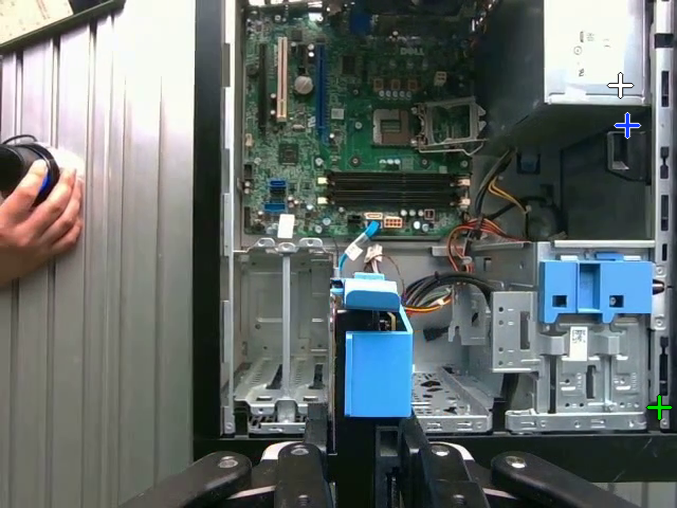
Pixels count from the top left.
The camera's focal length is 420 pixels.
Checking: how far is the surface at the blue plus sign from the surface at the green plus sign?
Close to 22.1 centimetres.
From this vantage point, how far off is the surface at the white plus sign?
I'd estimate 31.5 centimetres.
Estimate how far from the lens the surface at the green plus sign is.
Close to 30.4 centimetres.
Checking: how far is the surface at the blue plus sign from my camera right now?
Its depth is about 33.7 centimetres.
